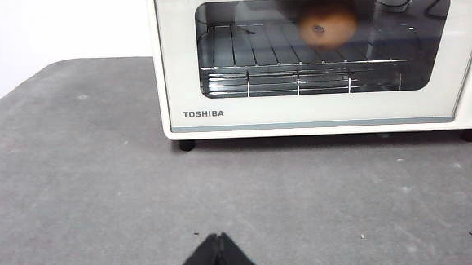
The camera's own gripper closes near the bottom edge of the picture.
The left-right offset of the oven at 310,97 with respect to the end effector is nine centimetres right.
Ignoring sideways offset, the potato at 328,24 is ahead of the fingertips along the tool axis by twenty-five centimetres.
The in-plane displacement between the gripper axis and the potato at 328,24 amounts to ten centimetres right and eight centimetres up.
